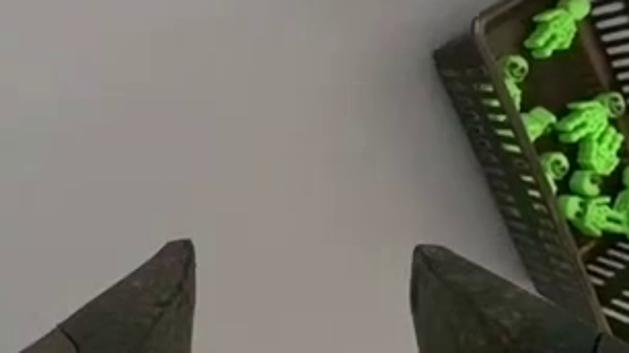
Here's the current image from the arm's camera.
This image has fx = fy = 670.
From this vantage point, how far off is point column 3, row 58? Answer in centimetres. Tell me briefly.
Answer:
Around 23.7 centimeters.
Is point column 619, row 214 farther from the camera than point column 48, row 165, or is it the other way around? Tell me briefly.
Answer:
Point column 619, row 214.
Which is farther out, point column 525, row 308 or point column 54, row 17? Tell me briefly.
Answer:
My answer is point column 54, row 17.
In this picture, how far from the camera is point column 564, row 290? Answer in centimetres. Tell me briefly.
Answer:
I'd say 31.2 centimeters.
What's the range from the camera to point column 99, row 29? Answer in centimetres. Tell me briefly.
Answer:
About 25.1 centimeters.
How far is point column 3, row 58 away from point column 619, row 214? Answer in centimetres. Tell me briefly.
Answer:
29.1 centimeters or so.
